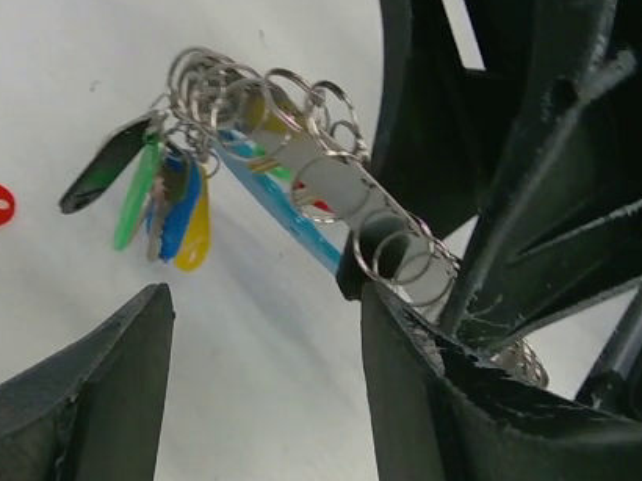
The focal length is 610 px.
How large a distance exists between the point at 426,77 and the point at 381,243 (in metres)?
0.073

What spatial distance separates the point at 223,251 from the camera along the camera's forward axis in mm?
308

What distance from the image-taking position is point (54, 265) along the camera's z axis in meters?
0.259

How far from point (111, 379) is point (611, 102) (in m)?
0.144

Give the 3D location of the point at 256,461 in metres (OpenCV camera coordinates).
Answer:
(-0.028, 0.094, 0.263)

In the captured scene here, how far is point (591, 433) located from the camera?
0.064 m

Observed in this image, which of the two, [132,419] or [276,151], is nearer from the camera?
[132,419]

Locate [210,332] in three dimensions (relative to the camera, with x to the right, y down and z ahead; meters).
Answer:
(-0.051, 0.043, 0.282)

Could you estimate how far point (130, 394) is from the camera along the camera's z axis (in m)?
0.098

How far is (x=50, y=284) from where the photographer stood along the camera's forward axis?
25.4 centimetres

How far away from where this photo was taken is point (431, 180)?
224 mm

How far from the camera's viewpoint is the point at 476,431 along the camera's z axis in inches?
2.66

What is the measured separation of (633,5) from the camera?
0.146 meters

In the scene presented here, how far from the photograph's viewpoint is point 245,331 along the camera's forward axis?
0.292 meters

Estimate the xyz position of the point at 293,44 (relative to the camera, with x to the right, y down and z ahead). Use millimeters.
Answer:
(-20, -138, 426)

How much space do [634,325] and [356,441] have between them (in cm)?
26.1

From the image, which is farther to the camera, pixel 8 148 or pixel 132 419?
pixel 8 148

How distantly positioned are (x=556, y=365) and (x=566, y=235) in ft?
0.820

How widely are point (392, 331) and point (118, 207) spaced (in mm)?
213

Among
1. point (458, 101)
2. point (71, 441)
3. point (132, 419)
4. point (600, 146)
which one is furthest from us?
point (458, 101)

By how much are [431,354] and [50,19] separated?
1.043 feet

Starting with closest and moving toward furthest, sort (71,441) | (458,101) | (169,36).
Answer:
1. (71,441)
2. (458,101)
3. (169,36)
